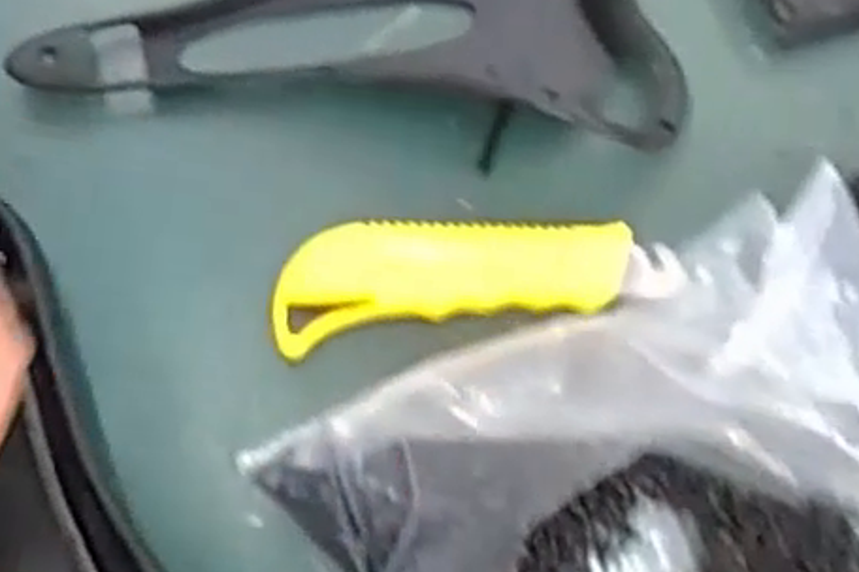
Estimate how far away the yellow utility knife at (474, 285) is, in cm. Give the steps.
Edges: (269, 323), (676, 258)
Real span parallel to the image plane ≈ 15.1 cm
Apparent span = √((676 - 269)² + (323 - 258)²) = 412 px
Focal length ≈ 1230 px
Depth = focal length · real span / apparent span = 1230 · 15.1 / 412 = 45.1 cm
